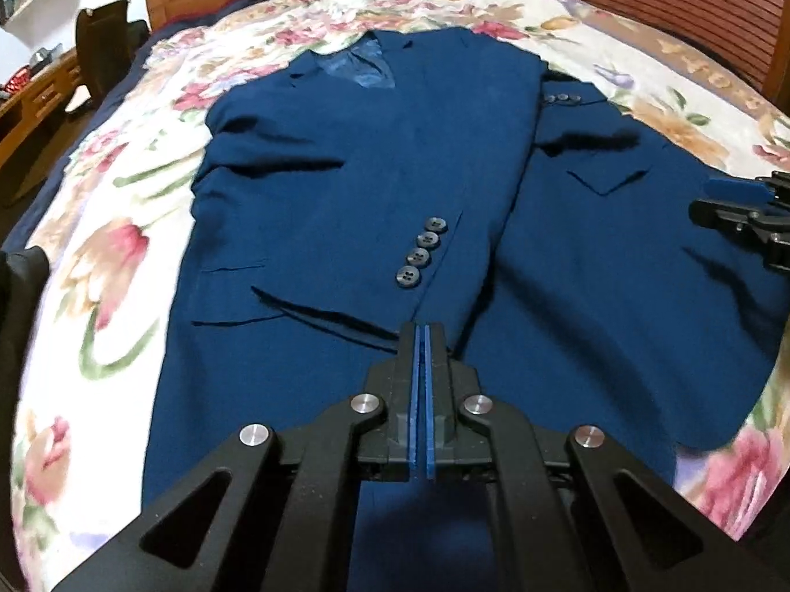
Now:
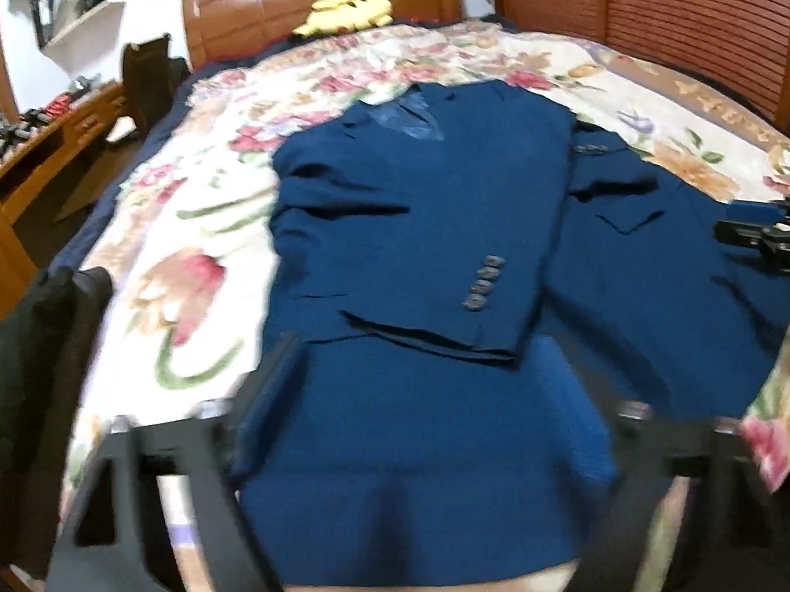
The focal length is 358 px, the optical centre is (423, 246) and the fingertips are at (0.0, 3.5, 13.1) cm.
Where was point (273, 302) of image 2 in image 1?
[184, 277]
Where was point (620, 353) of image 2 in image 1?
[591, 346]
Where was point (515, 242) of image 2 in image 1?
[465, 202]
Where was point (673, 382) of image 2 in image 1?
[661, 382]
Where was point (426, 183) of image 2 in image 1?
[369, 134]
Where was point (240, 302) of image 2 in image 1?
[158, 278]
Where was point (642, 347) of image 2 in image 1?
[620, 340]
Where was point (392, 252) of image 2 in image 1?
[321, 214]
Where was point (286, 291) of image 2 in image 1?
[199, 263]
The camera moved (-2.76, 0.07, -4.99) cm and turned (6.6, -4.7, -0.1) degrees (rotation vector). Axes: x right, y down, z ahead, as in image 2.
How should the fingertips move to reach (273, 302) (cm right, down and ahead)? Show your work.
In image 1: (184, 277)
Lens distortion: too large to triangulate
Depth ≈ 27.0 cm
Right of the camera ≈ -12.2 cm
Down from the camera ≈ 4.5 cm
Offset = (right, down, depth) - fingertips = (-12.2, 4.5, 27.0) - (0.0, 3.5, 13.1) = (-12.2, 1.0, 13.9) cm
Would the fingertips close on that exact spot? no
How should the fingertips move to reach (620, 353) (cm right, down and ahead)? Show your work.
In image 1: (591, 346)
Lens distortion: too large to triangulate
Depth ≈ 19.3 cm
Right of the camera ≈ 12.4 cm
Down from the camera ≈ 6.7 cm
Offset = (right, down, depth) - fingertips = (12.4, 6.7, 19.3) - (0.0, 3.5, 13.1) = (12.4, 3.2, 6.2) cm
Would the fingertips close on that exact spot? no
